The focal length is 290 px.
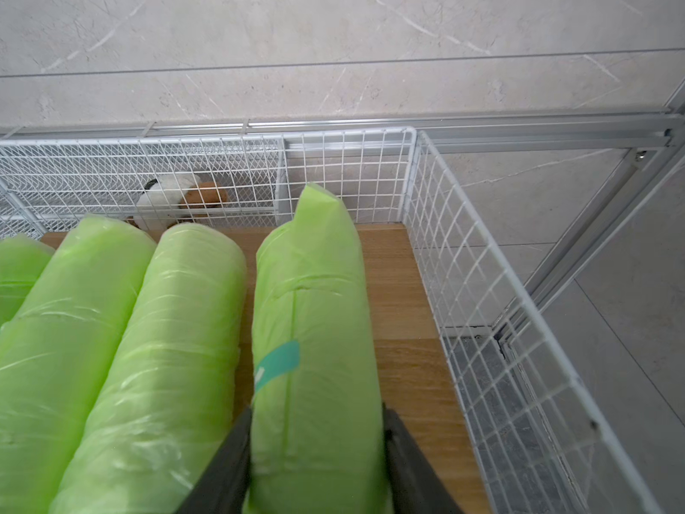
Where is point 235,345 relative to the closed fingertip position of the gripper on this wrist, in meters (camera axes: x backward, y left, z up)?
(-0.042, 0.047, 0.010)

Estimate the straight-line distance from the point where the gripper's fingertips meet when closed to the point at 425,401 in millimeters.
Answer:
72

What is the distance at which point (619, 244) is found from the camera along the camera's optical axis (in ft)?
1.414

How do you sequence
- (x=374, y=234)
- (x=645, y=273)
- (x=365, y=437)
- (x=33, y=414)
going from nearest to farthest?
(x=365, y=437) < (x=33, y=414) < (x=374, y=234) < (x=645, y=273)

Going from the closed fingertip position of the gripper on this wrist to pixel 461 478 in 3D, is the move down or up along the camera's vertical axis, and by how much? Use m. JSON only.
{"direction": "down", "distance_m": 0.039}

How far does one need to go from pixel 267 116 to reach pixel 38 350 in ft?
0.906

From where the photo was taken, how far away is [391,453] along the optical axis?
78mm

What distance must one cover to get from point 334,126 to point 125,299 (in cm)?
25.7

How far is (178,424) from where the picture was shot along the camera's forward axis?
9.5 centimetres

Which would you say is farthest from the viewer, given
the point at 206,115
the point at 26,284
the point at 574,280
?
the point at 574,280

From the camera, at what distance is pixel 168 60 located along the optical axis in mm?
269

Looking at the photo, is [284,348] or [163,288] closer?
[284,348]

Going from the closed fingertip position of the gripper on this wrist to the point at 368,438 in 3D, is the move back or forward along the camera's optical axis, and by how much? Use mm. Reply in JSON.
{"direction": "back", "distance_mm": 17}

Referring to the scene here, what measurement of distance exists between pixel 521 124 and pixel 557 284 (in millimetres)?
318

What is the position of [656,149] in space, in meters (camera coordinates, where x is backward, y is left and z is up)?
(-0.348, -0.350, 0.113)

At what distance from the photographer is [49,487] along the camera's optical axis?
93 mm

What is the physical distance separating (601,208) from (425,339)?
41.8 cm

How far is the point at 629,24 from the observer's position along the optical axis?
285mm

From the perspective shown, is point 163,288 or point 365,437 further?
point 163,288

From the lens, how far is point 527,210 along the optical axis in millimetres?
441

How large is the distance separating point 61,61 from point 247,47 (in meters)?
0.181

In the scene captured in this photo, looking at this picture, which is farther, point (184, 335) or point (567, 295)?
point (567, 295)

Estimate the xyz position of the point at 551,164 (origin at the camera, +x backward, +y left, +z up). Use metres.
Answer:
(-0.389, -0.267, 0.111)

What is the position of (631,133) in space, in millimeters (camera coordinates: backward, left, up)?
(-331, -308, 123)

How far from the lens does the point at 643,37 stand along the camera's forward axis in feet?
0.966

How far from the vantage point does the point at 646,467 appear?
0.411 m

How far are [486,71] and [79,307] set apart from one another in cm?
37.7
